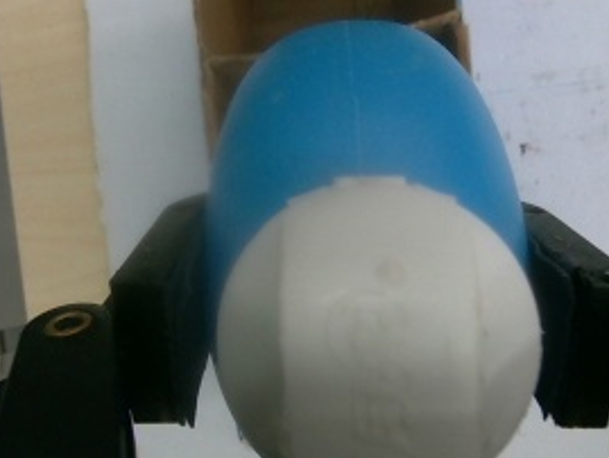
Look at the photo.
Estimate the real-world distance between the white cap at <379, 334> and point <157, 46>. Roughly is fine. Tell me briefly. roughly 351 mm
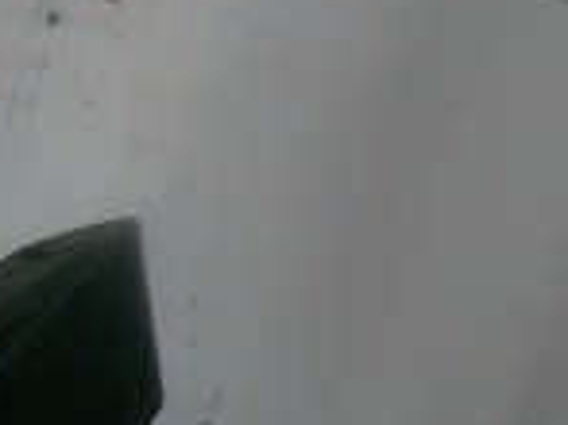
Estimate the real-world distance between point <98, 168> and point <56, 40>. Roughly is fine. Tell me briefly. roughly 36 mm
